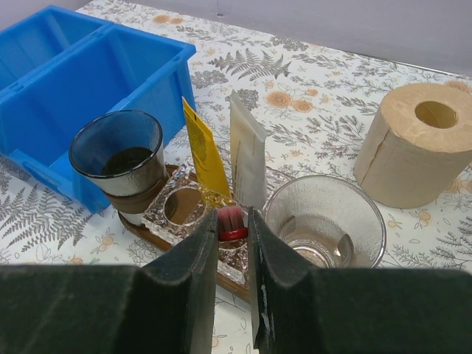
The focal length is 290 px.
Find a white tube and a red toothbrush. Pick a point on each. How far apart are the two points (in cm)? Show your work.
White tube: pixel (248, 136), depth ~ 19.6 cm
Red toothbrush: pixel (231, 228), depth ~ 13.7 cm
Gap in the image plane ~ 5.4 cm
Depth gap = 19.6 - 13.7 = 5.9 cm
Total distance = sqrt(gap in the image plane**2 + depth gap**2) = sqrt(5.4**2 + 5.9**2) = 8.0 cm
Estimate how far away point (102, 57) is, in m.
0.428
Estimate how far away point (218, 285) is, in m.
0.295
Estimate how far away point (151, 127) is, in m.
0.276
